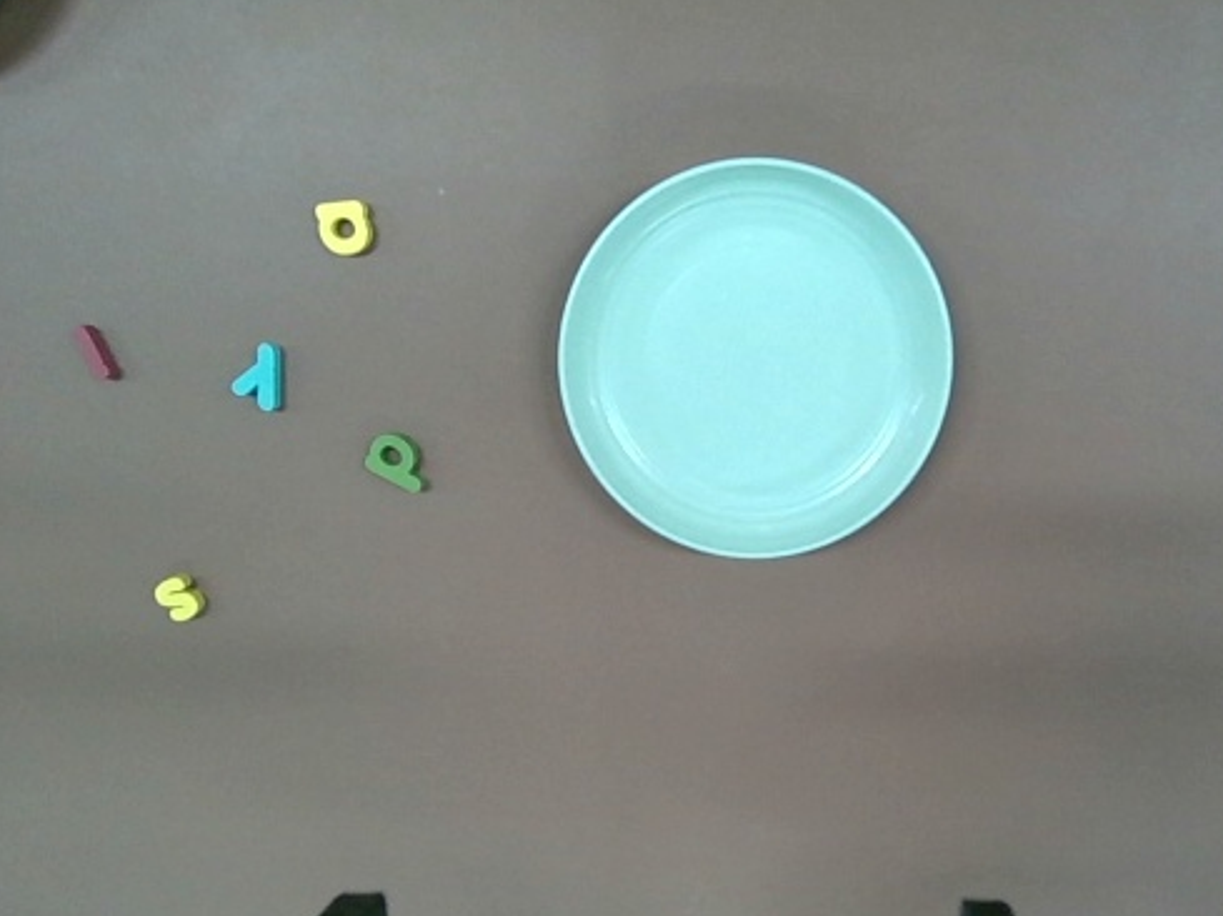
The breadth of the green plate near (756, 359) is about 0.200 m.
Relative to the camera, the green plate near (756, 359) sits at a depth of 0.507 m.
